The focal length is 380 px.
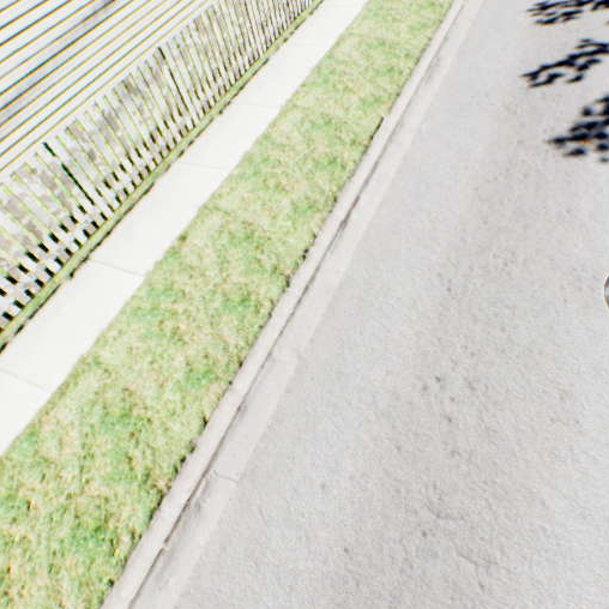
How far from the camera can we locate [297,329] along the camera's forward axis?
4.41 metres

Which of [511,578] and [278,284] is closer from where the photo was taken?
[511,578]

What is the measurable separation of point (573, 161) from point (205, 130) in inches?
230

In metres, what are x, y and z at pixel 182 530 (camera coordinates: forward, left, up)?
(3.36, 1.09, -2.05)

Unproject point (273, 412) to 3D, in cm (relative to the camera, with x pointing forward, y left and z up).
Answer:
(386, 31, -112)

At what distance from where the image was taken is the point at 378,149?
5926 mm

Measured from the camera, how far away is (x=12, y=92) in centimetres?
747

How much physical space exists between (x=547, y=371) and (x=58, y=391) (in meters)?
5.20

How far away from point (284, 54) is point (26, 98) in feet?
16.2

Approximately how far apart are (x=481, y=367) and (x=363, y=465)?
152cm

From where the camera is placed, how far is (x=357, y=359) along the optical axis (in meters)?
4.02

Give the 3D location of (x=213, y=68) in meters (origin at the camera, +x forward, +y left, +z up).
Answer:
(7.54, 1.64, 4.28)

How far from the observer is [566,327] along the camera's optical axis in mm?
3747

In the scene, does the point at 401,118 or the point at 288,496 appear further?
the point at 401,118

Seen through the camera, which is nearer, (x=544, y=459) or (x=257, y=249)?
(x=544, y=459)

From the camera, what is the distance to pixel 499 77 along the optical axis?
261 inches

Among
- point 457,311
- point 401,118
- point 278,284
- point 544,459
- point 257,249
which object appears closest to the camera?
point 544,459

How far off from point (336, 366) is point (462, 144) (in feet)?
13.2

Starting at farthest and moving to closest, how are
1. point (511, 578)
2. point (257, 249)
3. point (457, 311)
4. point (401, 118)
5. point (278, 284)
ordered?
1. point (401, 118)
2. point (257, 249)
3. point (278, 284)
4. point (457, 311)
5. point (511, 578)

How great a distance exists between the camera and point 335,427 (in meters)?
3.64

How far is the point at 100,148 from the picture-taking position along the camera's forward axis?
5.92m

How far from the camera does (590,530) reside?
8.94 ft

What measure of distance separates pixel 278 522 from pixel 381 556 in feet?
3.01
